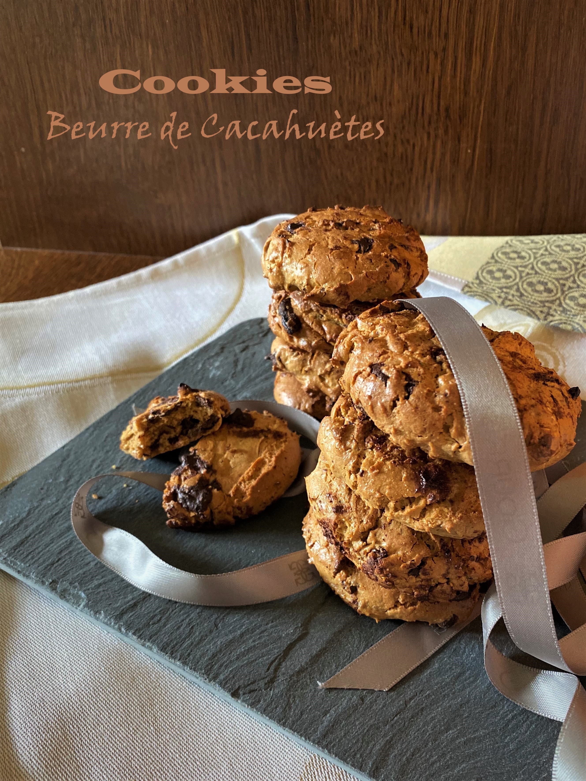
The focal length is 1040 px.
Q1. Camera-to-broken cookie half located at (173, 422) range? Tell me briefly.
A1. Depth: 44.7 cm.

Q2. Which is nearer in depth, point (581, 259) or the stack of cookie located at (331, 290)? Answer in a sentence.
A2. That would be the stack of cookie located at (331, 290).

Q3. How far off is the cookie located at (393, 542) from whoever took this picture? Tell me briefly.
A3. Depth: 37.4 cm.

